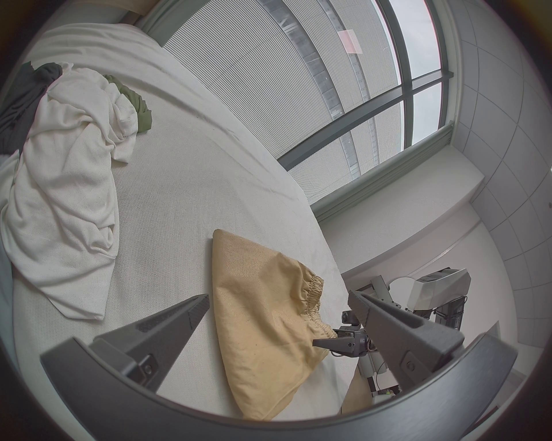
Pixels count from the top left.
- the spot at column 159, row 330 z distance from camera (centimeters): 4
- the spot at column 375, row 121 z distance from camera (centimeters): 116
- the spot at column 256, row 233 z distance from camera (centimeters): 34
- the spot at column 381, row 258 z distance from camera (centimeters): 176
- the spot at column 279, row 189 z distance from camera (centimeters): 72
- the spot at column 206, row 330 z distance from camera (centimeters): 14
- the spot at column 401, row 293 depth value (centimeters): 177
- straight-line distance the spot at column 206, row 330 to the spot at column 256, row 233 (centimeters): 22
